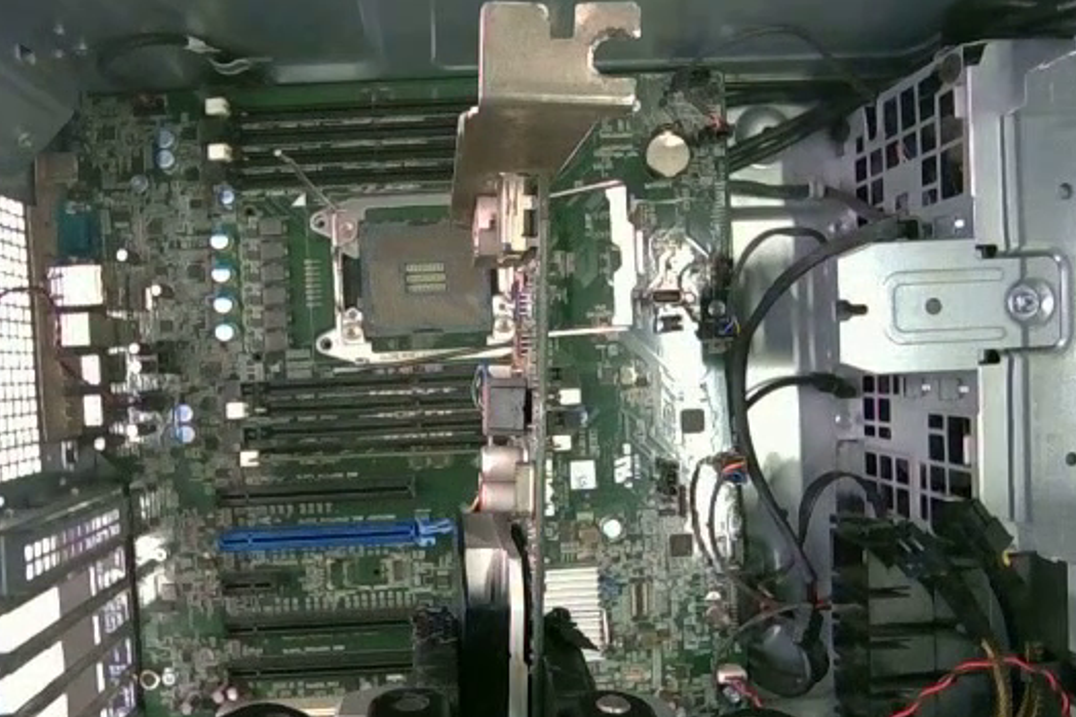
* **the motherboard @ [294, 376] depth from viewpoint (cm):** 37.1
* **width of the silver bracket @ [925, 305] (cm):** 4.7
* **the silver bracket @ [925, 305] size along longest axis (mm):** 85
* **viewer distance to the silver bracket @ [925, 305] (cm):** 29.5
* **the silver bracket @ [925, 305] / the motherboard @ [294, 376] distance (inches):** 10.2
